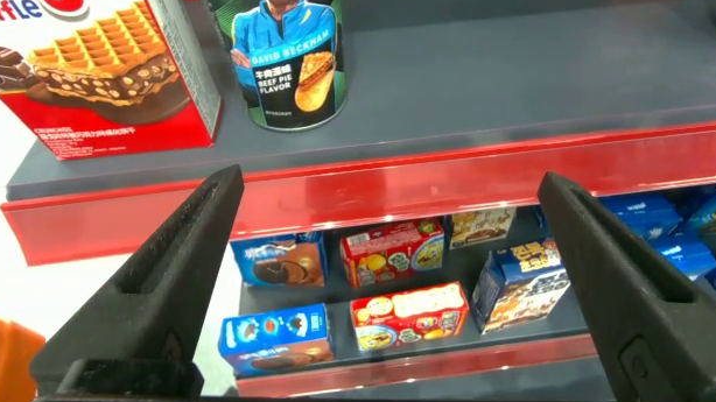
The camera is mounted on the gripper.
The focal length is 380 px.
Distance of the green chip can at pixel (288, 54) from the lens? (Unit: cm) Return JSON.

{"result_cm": 20.0}

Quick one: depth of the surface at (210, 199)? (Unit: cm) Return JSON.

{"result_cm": 10.5}

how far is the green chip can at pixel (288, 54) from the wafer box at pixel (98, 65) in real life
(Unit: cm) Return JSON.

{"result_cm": 9.2}

